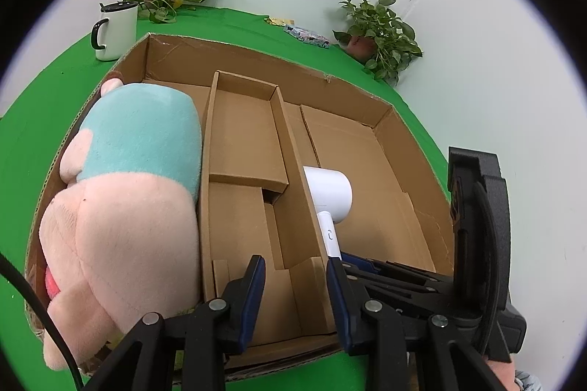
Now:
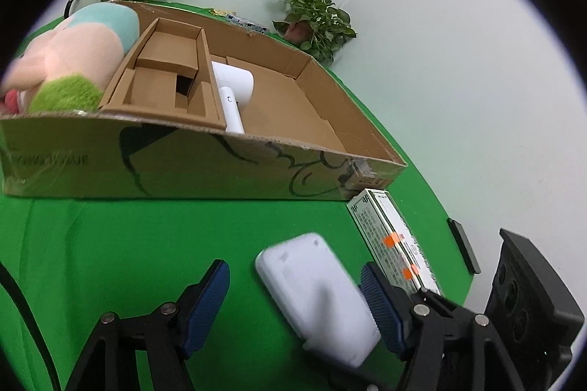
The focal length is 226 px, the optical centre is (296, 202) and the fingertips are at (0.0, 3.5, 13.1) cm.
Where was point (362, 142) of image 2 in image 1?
[440, 230]
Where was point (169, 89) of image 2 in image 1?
[258, 221]
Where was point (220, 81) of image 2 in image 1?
[317, 200]
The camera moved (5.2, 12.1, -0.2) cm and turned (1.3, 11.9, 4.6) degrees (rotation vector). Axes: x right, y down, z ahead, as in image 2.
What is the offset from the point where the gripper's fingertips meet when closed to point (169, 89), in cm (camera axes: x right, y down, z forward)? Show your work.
Match in image 1: (258, 221)
Lens distortion: too large to triangulate
Depth by eye ≈ 14.9 cm
Right of the camera ≈ -10.6 cm
Down from the camera ≈ -9.5 cm
Offset = (right, down, depth) − fingertips = (-10.6, -9.5, 14.9) − (0.0, 3.5, 13.1) = (-10.6, -13.0, 1.8) cm
Would closing now pinch that exact spot? no
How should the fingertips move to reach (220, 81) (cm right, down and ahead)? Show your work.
Match in image 1: (317, 200)
Lens distortion: too large to triangulate
Depth by eye ≈ 18.5 cm
Right of the camera ≈ -7.2 cm
Down from the camera ≈ -11.6 cm
Offset = (right, down, depth) − fingertips = (-7.2, -11.6, 18.5) − (0.0, 3.5, 13.1) = (-7.2, -15.1, 5.4) cm
Would closing now pinch that exact spot? no
